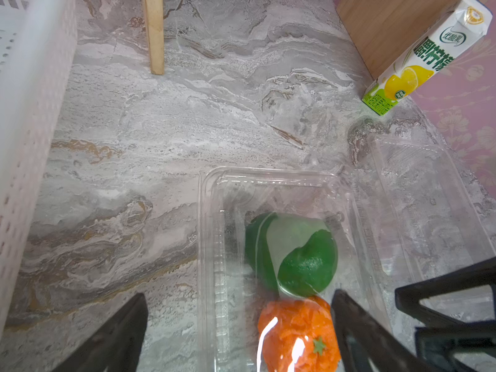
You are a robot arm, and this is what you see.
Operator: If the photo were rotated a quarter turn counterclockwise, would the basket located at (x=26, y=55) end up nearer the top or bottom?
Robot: bottom
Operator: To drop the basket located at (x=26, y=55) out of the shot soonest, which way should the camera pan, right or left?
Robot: right
